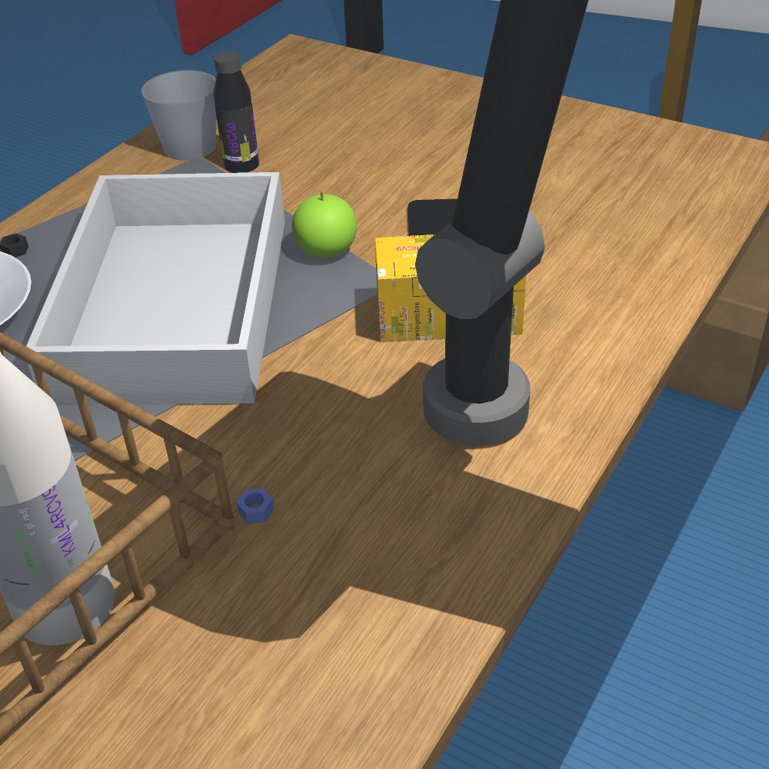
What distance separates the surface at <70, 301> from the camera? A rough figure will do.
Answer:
The depth is 105 cm.
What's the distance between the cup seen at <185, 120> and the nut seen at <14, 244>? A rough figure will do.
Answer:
Around 26 cm, point to point.
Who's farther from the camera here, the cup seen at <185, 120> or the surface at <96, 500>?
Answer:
That's the cup seen at <185, 120>.
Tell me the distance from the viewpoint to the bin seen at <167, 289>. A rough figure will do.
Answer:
Somewhere near 111 cm.
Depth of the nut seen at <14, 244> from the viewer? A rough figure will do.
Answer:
117 cm.
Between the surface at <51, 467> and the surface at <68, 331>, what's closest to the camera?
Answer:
The surface at <51, 467>, it seems.
